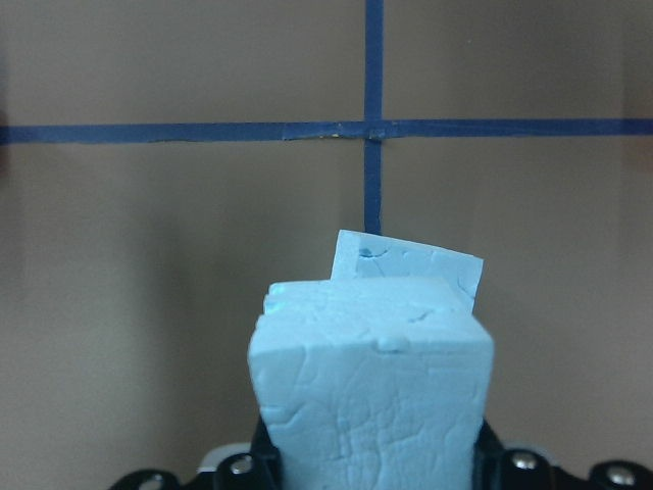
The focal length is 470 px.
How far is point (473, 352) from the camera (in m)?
0.115
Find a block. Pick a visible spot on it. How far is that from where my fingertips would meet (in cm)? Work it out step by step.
Where the fingertips would meet: at (365, 416), depth ≈ 16.0 cm
Block: at (363, 255), depth ≈ 21.3 cm
Ahead = object depth - fingertip depth = 21.3 - 16.0 = 5.3 cm
Right of the fingertips ≈ 0.3 cm
Down from the fingertips ≈ -5.4 cm
Total distance = sqrt(ahead^2 + right^2 + down^2) = sqrt(5.3^2 + 0.3^2 + (-5.4)^2) = 7.6 cm
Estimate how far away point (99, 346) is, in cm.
26.2
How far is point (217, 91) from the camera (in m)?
0.257
